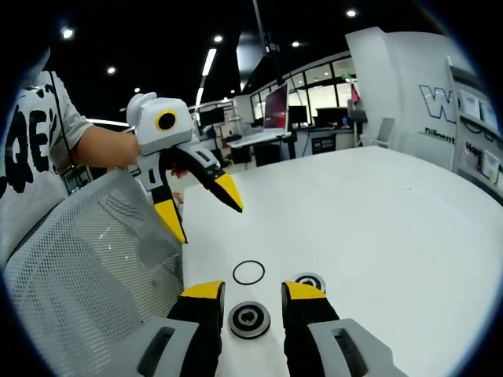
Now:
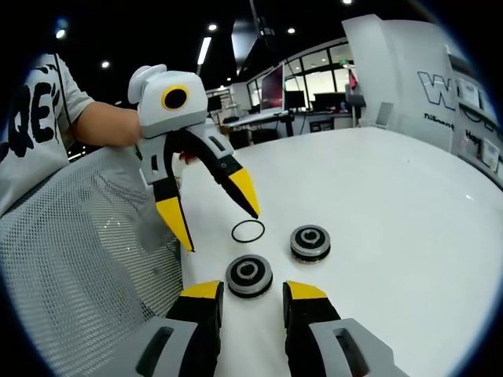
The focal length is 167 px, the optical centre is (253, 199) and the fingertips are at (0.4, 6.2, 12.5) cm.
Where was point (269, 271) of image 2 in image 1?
[267, 316]
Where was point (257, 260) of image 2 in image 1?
[257, 307]
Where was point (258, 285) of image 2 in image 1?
[258, 330]
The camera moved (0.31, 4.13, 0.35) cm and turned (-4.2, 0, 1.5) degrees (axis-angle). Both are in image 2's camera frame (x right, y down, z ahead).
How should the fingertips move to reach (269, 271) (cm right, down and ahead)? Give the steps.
In image 1: (267, 316)
Lens distortion: too large to triangulate
Depth by eye ≈ 13.5 cm
Right of the camera ≈ 1.4 cm
Down from the camera ≈ 6.3 cm
Offset = (right, down, depth) − fingertips = (1.4, 6.3, 13.5) − (0.4, 6.2, 12.5) = (1.0, 0.1, 1.0) cm
If I closed now, would that point be between the fingertips? maybe
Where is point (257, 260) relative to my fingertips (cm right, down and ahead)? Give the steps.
In image 1: (257, 307)
Lens distortion: too large to triangulate
Depth by eye ≈ 14.6 cm
Right of the camera ≈ 0.4 cm
Down from the camera ≈ 5.6 cm
Offset = (right, down, depth) − fingertips = (0.4, 5.6, 14.6) − (0.4, 6.2, 12.5) = (0.0, -0.6, 2.1) cm
If I closed now, would that point be between the fingertips? no
